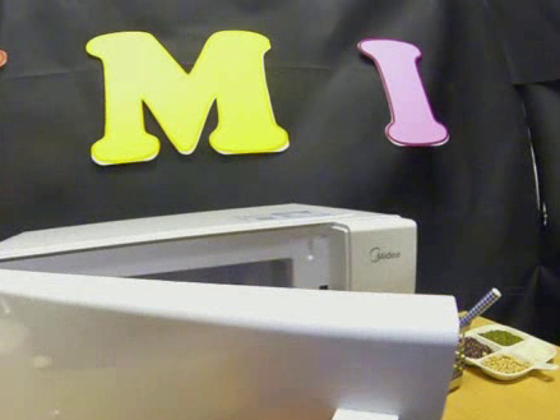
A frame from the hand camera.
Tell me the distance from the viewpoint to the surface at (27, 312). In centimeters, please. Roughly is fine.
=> approximately 15 cm
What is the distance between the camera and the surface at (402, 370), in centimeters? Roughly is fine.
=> approximately 11 cm
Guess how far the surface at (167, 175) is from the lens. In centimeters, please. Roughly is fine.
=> approximately 66 cm
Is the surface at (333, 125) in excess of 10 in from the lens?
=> yep
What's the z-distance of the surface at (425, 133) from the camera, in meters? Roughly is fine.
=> approximately 0.85 m
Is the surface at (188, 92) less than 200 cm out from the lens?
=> yep
